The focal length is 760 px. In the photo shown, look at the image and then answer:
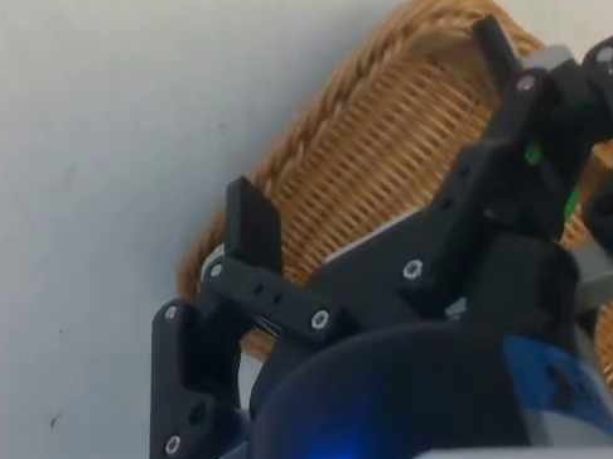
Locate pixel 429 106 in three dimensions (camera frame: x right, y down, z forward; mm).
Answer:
(59, -59, 374)

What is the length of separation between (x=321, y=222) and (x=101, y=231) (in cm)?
11.7

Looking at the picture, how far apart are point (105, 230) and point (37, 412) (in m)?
0.143

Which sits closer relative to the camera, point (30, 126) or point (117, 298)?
point (30, 126)

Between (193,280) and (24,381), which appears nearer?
(193,280)

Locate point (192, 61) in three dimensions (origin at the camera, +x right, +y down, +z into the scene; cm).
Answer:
(-5.4, -8.0, 36.0)

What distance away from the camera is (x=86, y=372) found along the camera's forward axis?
456mm

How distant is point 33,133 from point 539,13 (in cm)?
24.8

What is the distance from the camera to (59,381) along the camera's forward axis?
0.458 metres

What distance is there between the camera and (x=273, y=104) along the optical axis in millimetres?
375

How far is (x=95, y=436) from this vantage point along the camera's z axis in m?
0.485

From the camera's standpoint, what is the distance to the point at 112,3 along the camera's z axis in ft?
1.124

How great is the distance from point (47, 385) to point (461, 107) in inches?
11.38

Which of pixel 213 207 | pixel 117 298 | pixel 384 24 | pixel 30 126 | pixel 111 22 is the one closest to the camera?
pixel 384 24

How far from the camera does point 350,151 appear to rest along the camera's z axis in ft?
1.249

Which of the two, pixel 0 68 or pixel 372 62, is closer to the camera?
pixel 372 62

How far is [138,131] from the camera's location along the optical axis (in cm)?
37.6

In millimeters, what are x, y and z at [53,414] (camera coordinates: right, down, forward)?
(-156, 114, 472)

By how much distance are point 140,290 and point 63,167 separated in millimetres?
85

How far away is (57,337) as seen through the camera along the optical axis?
0.440 meters

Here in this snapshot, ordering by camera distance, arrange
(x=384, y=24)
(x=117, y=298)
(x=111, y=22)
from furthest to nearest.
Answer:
(x=117, y=298) → (x=111, y=22) → (x=384, y=24)

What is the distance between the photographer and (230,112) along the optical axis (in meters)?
0.376

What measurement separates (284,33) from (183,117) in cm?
6.4
